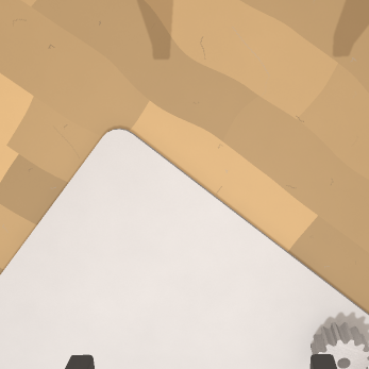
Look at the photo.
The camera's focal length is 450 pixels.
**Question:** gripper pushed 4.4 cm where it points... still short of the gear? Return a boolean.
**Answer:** true

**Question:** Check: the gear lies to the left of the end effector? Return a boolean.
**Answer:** false

